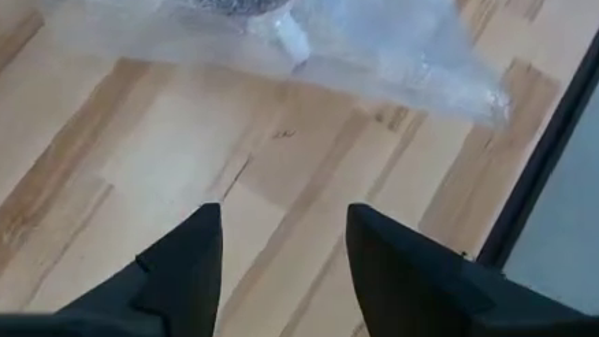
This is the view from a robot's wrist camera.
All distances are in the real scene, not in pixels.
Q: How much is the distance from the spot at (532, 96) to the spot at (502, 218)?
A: 0.107 m.
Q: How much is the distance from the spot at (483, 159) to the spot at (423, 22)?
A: 0.124 m.
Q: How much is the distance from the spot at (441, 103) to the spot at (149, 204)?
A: 0.245 m.
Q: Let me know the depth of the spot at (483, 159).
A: 0.370 m.
